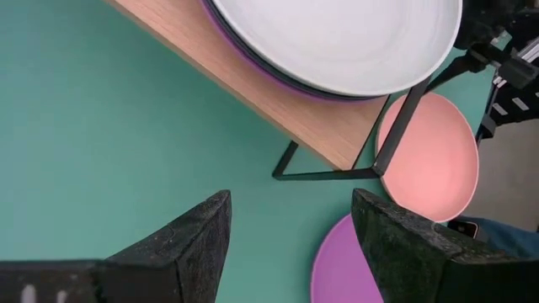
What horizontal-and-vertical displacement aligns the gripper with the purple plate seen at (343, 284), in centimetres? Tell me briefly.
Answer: Needs 8.0 cm right and 21.8 cm down to point at the purple plate seen at (343, 284).
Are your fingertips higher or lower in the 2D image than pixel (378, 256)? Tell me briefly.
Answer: In the 2D image, the fingertips appear higher than pixel (378, 256).
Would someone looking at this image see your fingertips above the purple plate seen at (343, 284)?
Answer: Yes.
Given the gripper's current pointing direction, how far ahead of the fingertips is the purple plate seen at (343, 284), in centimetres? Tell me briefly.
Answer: The purple plate seen at (343, 284): 17.1 cm.
